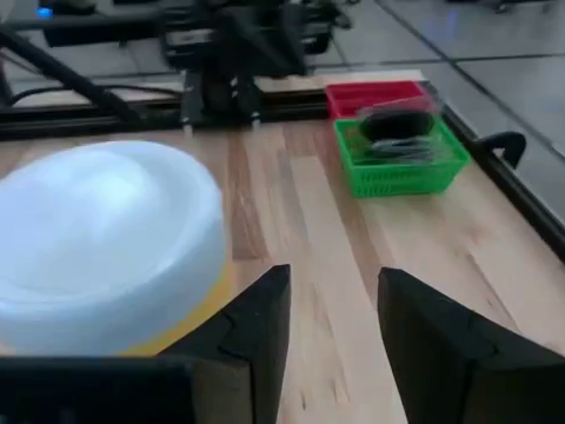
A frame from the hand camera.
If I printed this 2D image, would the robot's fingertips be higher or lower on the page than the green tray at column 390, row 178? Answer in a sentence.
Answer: The robot's fingertips are lower in the 2D image.
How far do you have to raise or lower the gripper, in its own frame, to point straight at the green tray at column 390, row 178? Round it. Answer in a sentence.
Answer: The up/down offset of the green tray at column 390, row 178 from the tool axis, in the gripper frame, is 7 centimeters down.
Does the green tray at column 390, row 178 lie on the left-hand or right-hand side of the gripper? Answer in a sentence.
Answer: Relative to the end effector, the green tray at column 390, row 178 falls on the right.
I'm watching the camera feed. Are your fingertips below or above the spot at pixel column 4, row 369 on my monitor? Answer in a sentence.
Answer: In the 2D image, the fingertips are above the spot at pixel column 4, row 369.
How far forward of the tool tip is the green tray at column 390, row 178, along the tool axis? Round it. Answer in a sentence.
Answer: The approach-axis offset between the TCP and the green tray at column 390, row 178 is 36 centimeters.
